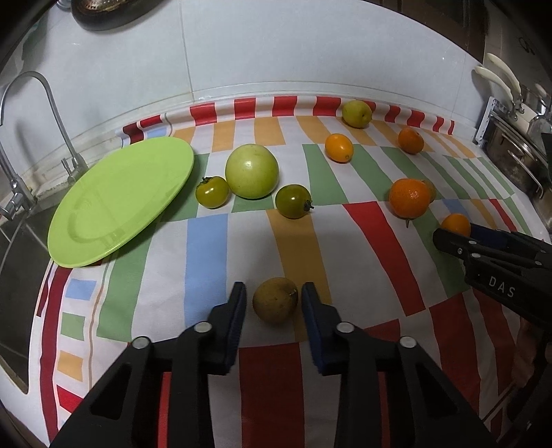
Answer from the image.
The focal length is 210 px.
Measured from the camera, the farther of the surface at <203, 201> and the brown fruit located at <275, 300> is the surface at <203, 201>.
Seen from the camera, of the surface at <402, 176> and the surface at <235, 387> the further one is the surface at <402, 176>.
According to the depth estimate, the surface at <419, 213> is 16 centimetres from the camera.
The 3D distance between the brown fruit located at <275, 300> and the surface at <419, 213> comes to 15 centimetres.
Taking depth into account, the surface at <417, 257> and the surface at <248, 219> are 15 centimetres apart.
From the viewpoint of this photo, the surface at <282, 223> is 17 centimetres away.
